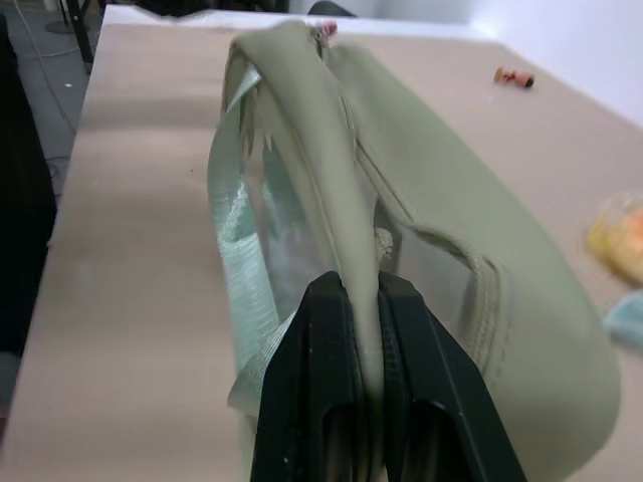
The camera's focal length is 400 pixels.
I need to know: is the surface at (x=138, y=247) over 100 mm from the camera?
Yes.
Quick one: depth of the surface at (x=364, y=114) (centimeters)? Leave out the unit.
13.8
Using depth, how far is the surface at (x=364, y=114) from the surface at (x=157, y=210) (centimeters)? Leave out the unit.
24.4
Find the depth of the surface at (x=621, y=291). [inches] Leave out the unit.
12.5
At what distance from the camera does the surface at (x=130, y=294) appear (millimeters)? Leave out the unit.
266
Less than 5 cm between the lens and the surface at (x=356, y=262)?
No.
